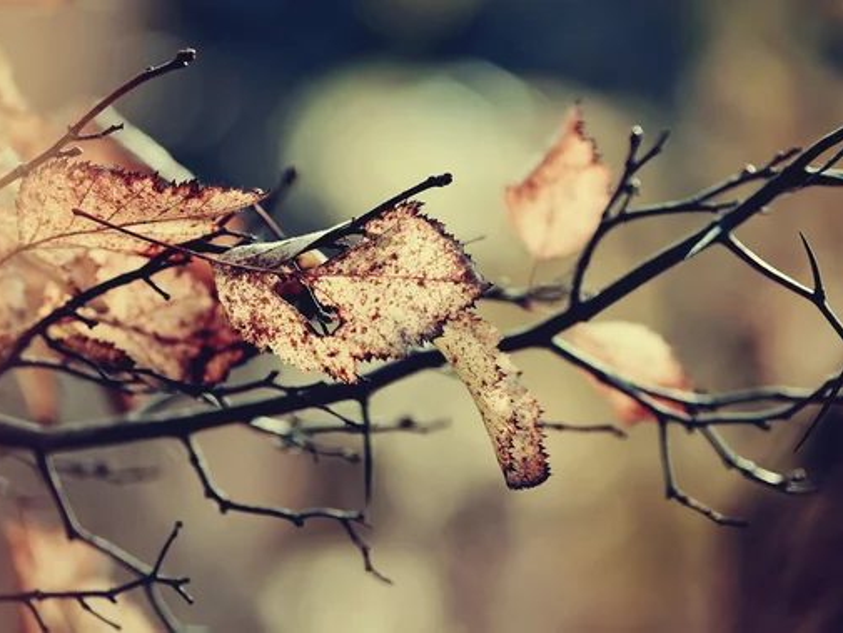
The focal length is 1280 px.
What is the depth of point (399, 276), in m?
0.192
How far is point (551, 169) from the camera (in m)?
0.265
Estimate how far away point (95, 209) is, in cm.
19.8
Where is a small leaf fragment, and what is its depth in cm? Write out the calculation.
Position in the image: (354, 293)
Edges: (227, 313), (478, 276)
Apparent span = √((478 − 227)² + (313 − 276)²) = 254 px
Real span ≈ 3.8 cm
Distance from the camera = focal length × real span ÷ apparent span = 1280 × 3.8 ÷ 254 = 19.1 cm
